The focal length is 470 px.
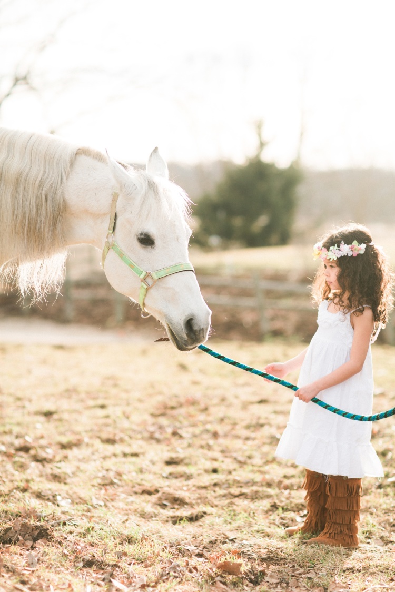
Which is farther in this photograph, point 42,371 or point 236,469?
point 42,371

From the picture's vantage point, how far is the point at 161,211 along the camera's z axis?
240 cm

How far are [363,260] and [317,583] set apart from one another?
1.58 m

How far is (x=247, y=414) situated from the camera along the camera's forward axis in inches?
190

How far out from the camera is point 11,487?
3018 millimetres

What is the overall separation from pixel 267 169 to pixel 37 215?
1516 centimetres

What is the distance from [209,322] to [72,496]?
5.13ft

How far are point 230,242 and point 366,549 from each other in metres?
14.9

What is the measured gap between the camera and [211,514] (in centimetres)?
289

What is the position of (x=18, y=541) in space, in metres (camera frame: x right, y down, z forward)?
(-0.90, 1.23, 2.35)

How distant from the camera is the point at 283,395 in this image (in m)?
5.51

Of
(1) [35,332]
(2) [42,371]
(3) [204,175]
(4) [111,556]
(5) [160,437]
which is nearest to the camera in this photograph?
(4) [111,556]

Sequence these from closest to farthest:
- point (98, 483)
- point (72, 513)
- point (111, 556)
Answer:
point (111, 556)
point (72, 513)
point (98, 483)

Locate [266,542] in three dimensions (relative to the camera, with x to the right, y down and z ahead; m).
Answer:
(0.37, 1.33, 2.52)

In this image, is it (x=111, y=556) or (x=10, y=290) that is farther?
(x=10, y=290)

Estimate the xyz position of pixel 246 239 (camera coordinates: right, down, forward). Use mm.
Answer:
(1776, -2023, 16859)

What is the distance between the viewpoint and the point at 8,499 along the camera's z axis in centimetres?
283

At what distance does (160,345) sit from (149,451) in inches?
190

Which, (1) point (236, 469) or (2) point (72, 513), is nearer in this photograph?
(2) point (72, 513)

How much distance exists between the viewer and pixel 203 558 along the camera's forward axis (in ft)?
7.68

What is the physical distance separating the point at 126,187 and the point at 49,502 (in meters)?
1.95

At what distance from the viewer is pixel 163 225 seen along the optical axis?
7.89ft

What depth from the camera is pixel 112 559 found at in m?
2.23
